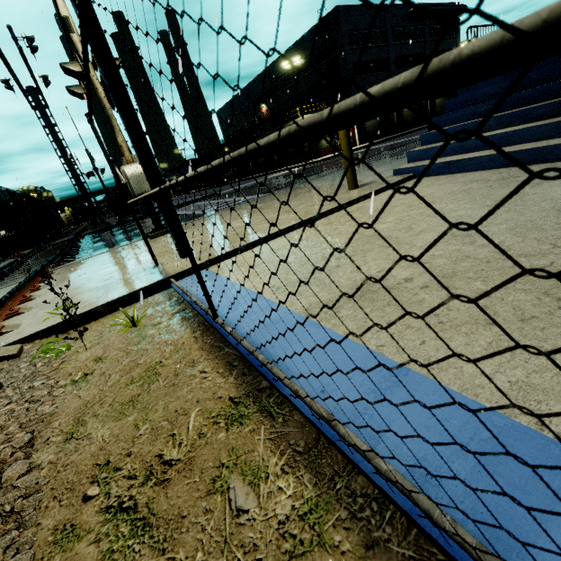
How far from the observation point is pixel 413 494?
32.1 inches

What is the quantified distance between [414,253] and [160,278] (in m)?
2.89

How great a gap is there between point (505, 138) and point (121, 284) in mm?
6305

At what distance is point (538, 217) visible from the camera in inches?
97.2

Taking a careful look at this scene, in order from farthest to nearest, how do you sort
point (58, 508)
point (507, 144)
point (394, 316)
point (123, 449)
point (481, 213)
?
point (507, 144) > point (481, 213) > point (394, 316) > point (123, 449) > point (58, 508)

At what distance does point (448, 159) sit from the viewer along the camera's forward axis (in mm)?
5196

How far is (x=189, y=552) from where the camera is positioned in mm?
929

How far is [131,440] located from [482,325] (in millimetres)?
1865

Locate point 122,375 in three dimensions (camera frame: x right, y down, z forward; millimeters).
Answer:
(-1118, 673, 2032)

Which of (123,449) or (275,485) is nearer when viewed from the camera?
(275,485)

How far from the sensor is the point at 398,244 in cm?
275

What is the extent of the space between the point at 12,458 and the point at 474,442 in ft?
7.22

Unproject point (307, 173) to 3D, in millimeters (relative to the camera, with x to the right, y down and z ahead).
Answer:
(1818, -7144, 19205)

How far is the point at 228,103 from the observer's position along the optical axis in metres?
60.8

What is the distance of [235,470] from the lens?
115 cm

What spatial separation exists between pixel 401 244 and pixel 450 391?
1.84 meters

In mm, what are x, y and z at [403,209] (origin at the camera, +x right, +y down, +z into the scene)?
(1651, -961, 3882)

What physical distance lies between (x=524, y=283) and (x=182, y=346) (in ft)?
7.44

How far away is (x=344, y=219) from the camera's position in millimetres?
4210

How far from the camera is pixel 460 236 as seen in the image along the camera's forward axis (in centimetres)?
253

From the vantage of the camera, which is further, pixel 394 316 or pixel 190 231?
pixel 190 231

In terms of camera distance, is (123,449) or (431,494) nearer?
(431,494)

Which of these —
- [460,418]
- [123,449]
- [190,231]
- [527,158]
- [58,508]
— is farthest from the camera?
[190,231]
